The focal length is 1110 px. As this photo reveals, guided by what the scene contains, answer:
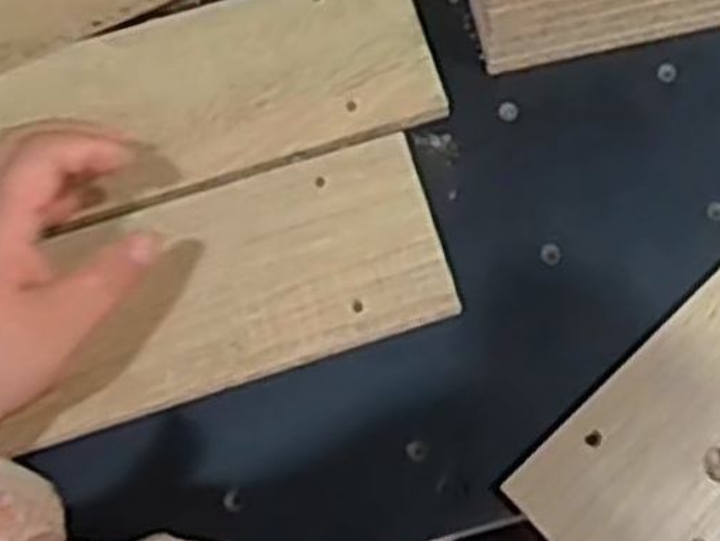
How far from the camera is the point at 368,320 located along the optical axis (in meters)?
0.515

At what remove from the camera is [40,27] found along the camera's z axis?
1.859 ft

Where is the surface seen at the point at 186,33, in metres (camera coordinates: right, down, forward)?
(-0.087, -0.121, 0.565)

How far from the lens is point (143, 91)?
556 millimetres

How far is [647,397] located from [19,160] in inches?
11.09

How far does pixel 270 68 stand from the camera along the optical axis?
55.3 cm

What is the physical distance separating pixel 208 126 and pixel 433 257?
12.9cm

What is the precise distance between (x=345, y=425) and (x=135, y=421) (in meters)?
0.094

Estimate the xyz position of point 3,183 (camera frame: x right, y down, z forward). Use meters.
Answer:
(-0.135, -0.034, 0.438)

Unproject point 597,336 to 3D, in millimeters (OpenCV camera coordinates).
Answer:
(110, 30, 506)

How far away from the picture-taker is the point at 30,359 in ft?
1.454

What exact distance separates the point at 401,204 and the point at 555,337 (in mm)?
95

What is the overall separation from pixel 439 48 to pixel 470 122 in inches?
1.59

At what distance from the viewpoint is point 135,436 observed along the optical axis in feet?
1.692

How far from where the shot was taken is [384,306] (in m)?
0.515

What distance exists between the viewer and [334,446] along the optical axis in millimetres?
512

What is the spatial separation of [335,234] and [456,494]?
5.13 inches

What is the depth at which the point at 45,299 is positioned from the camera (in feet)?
1.447
